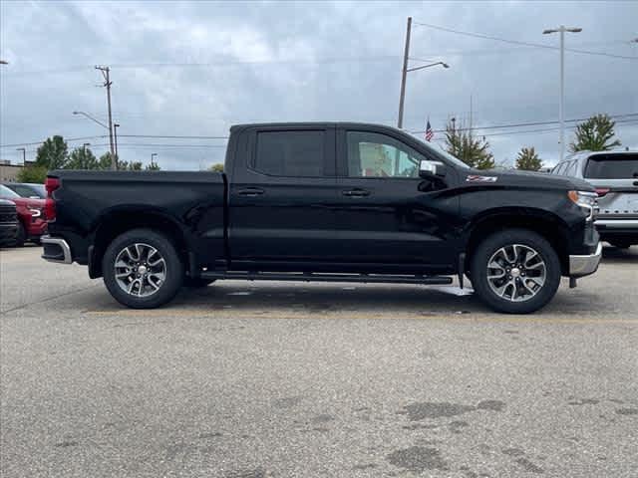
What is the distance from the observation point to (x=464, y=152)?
129 feet

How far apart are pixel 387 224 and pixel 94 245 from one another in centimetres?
317

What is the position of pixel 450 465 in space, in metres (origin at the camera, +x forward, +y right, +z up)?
(2.95, 0.62, -1.08)

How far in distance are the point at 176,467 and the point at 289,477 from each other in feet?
1.84

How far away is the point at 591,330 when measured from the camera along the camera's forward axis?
5.64 metres

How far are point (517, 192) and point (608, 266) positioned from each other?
502cm

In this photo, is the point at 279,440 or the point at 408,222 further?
the point at 408,222

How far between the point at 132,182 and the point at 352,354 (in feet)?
10.5

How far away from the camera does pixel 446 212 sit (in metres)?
6.29

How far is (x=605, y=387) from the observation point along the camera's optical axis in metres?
4.02

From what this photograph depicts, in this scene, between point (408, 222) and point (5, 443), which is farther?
point (408, 222)

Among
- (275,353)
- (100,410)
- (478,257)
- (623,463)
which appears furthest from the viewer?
(478,257)

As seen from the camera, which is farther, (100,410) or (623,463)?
(100,410)

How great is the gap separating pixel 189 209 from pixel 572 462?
4624 mm

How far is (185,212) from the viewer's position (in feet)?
21.5

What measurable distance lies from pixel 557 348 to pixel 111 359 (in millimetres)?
3555

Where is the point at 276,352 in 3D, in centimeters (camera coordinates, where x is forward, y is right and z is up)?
(498, -34, -91)

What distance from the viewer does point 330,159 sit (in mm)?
6527

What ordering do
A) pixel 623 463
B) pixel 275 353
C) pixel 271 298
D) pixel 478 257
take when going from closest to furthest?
pixel 623 463
pixel 275 353
pixel 478 257
pixel 271 298

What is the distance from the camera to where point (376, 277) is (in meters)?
6.46

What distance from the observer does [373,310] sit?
6.64 m

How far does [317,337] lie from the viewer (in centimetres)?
546

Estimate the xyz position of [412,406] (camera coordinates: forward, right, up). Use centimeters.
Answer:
(372, 56, -101)
